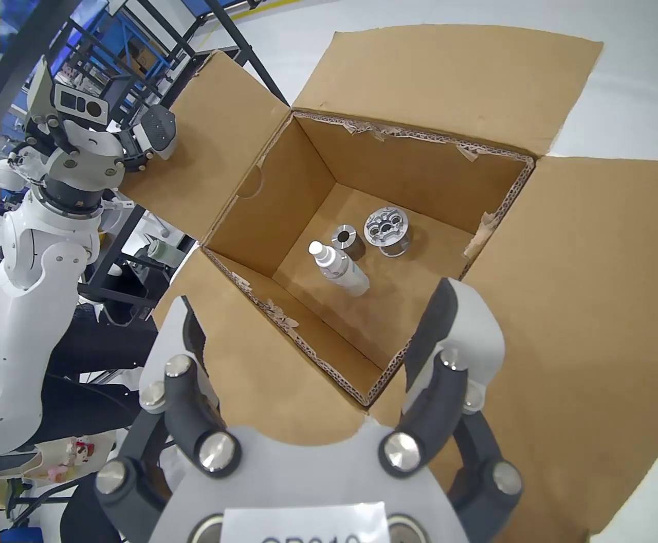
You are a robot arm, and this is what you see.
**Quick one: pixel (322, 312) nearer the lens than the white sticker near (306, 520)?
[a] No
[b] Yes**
[a]

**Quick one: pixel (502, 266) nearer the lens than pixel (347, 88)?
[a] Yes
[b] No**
[a]

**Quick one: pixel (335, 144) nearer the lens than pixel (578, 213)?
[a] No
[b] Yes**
[a]

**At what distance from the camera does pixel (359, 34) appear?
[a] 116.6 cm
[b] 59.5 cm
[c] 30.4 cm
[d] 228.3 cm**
[c]

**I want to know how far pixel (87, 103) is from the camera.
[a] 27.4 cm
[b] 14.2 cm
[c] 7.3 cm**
[a]

